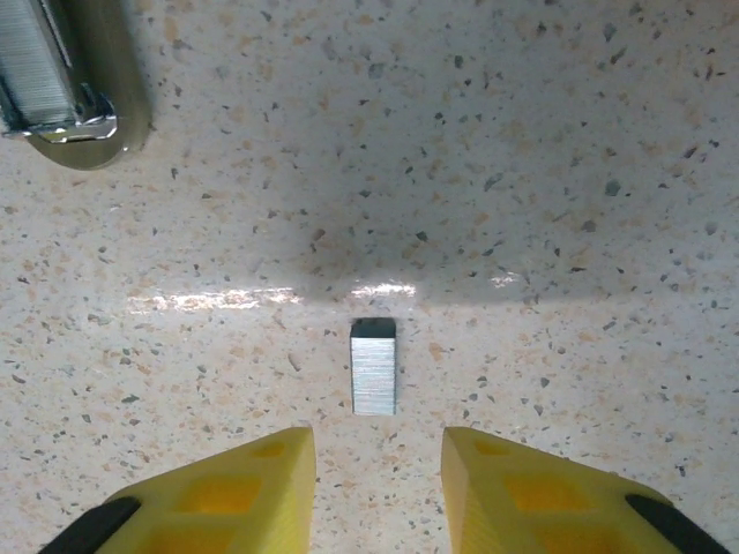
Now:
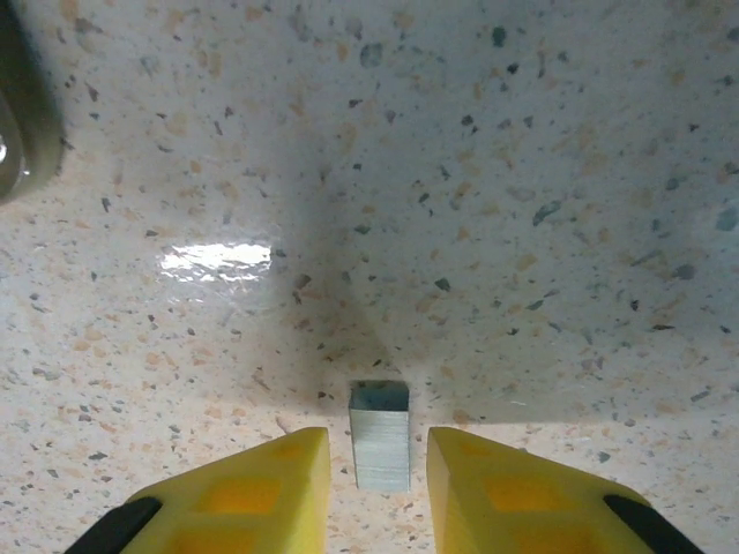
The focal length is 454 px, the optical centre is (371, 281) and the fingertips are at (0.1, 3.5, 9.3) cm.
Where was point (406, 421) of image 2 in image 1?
[393, 354]
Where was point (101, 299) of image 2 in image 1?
[157, 251]
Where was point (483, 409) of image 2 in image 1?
[452, 341]
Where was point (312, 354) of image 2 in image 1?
[321, 296]
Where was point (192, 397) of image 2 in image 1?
[220, 338]
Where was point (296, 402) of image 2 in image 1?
[306, 339]
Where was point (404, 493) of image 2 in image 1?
[389, 422]
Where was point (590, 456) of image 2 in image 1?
[534, 382]
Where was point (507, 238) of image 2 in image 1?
[467, 200]
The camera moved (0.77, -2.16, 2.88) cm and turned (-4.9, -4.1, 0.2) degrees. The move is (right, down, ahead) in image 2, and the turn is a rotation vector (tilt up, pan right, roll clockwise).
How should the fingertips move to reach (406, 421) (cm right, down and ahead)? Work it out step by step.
Same point in image 1: (393, 354)
Lens distortion: small
With the camera's turn undone = (393, 354) rotated by (4.9, 4.1, -0.2) degrees = (426, 315)
Shift in y = 315 - 421 = -106 px
Pixels from centre = 315 - 281 = 34 px
Depth = (focal length * move down - pixels from centre * move ahead) / shift = (454 * (-2.16) - 34 * 2.88) / (-106) = (-980.64 - 97.92) / (-106) = -1078.56 / (-106) = 10.2 cm
Right of the camera = (x - centre x) * depth / focal length = (406 - 371) * 10.2 / 454 = 0.8 cm
Down from the camera = (y - centre y) * depth / focal length = (421 - 281) * 10.2 / 454 = 3.1 cm
Offset = (right, down, depth) - fingertips = (0.8, 3.1, 10.2) - (0.1, 3.5, 9.3) = (0.7, -0.4, 0.9) cm
Between the fingers? maybe
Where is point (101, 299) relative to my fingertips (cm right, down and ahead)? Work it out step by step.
Same point in image 1: (157, 251)
Lens distortion: small
With the camera's turn undone = (157, 251) rotated by (4.9, 4.1, -0.2) degrees = (194, 214)
Shift in x = 194 - 101 = 93 px
Pixels from centre = 194 - 371 = -177 px
Depth = (focal length * move right - pixels from centre * move ahead) / shift = (454 * 0.77 - (-177) * 2.88) / 93 = (349.58 - (-509.76)) / 93 = 859.34 / 93 = 9.2 cm
Right of the camera = (x - centre x) * depth / focal length = (101 - 371) * 9.2 / 454 = -5.5 cm
Down from the camera = (y - centre y) * depth / focal length = (299 - 281) * 9.2 / 454 = 0.4 cm
Offset = (right, down, depth) - fingertips = (-5.5, 0.4, 9.2) - (0.1, 3.5, 9.3) = (-5.6, -3.1, -0.1) cm
Between the fingers? no
